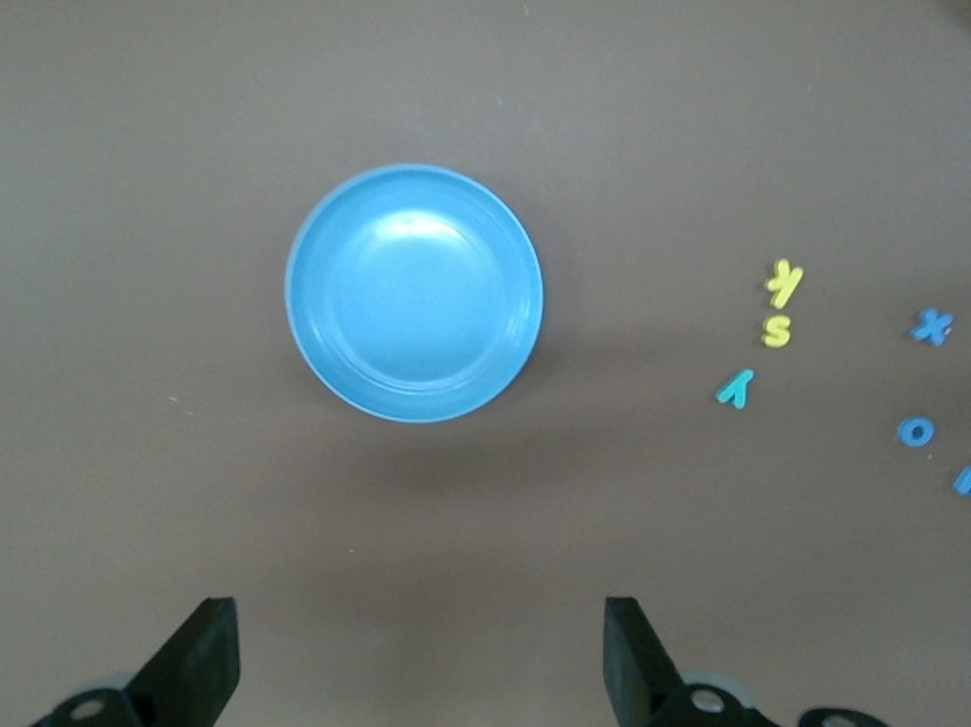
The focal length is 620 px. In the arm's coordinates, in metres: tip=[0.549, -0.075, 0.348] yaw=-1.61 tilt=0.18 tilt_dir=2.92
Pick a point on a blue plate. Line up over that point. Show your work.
Blue plate: pixel (416, 281)
Spot straight below the gripper: (462, 340)
Gap right in the image ≈ -0.035 m
Gap up in the image ≈ 0.048 m
Image right, in the arm's axes = (cos(yaw), sin(yaw)) = (cos(-1.61), sin(-1.61)) = (-0.039, -0.999)
Image up, in the arm's axes = (-sin(yaw), cos(yaw)) = (0.999, -0.039)
Move = gap right × image right + gap up × image up = -0.035 × (-0.039, -0.999) + 0.048 × (0.999, -0.039) = (0.049, 0.033) m
New position = tip + move = (0.549, -0.075) + (0.049, 0.033) = (0.598, -0.042) m
Length of the move = √(0.049² + 0.033²) = 0.059 m
Lined up before moving (within 0.02 m)? 0.059 ≥ 0.02, so no
